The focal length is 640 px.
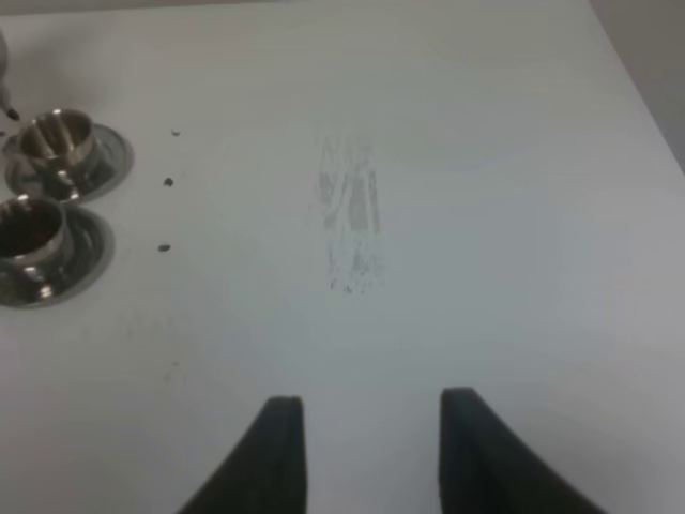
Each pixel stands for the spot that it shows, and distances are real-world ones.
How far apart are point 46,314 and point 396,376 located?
239mm

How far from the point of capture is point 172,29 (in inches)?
25.92

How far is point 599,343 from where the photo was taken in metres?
0.419

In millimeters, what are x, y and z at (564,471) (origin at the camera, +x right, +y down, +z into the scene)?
(126, 118, 367)

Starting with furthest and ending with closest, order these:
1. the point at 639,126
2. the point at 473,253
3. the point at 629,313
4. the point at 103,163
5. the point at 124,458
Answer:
the point at 639,126 > the point at 103,163 > the point at 473,253 > the point at 629,313 > the point at 124,458

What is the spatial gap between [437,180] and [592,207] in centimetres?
11.9

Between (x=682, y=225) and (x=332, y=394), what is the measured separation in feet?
0.952

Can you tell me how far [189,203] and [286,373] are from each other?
0.171 metres

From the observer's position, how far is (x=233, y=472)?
88 millimetres

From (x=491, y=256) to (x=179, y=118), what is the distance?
11.72 inches

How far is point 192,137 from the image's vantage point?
1.814 ft

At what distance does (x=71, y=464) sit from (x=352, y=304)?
19.7cm

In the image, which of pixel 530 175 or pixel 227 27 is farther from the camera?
pixel 227 27

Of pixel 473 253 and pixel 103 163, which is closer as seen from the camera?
pixel 473 253

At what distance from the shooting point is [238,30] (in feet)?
2.151

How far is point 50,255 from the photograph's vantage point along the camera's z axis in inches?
16.99

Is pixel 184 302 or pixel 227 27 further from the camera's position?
pixel 227 27

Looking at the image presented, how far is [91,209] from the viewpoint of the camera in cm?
50.1

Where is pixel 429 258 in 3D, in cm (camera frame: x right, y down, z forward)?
(6.5, -0.2, 46.6)

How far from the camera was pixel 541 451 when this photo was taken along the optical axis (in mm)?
375

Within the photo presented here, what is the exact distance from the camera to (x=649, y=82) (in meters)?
0.586

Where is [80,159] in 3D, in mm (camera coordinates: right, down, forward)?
(-198, -78, 496)

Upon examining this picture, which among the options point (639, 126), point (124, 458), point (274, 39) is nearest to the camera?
point (124, 458)
